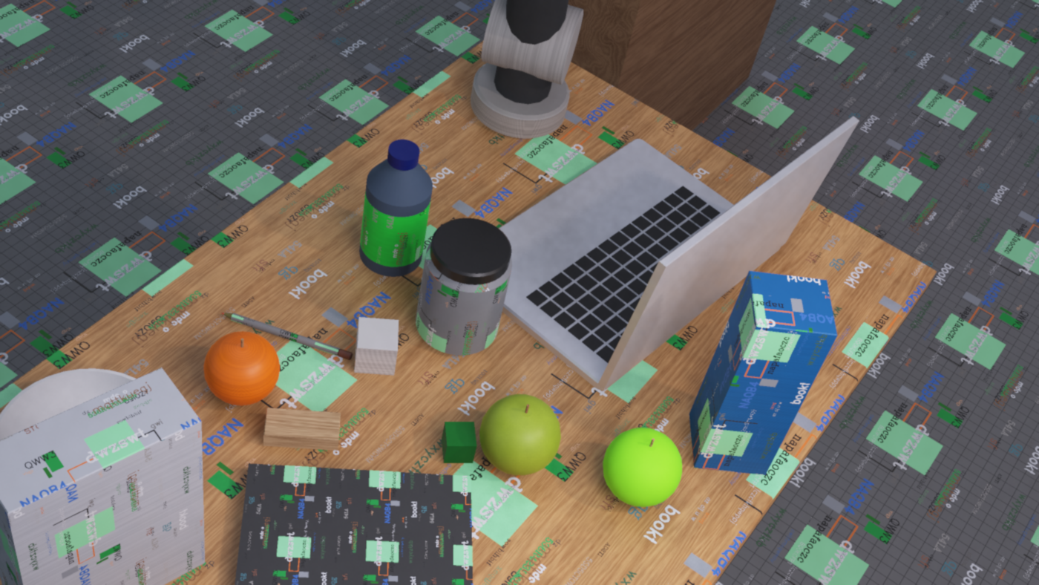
> is the bottle at (395,211) closer than 300 centimetres to the camera
yes
> What distance is the pen at (289,335) from the camera at? (in cm)
129 centimetres
> what is distance of the box at (761,372) to the camera
(in cm)
117 centimetres
> Which is nearer to us in this shot, pixel (786,30) or pixel (482,467)?
pixel (482,467)
> Is pixel (233,15) further back in the scene than the block at (376,346)?
yes
> Less than 85 centimetres between the lens and pixel (404,257)?
no
> Find the distance between pixel (634,257) and the camera. (in cm)
143 centimetres
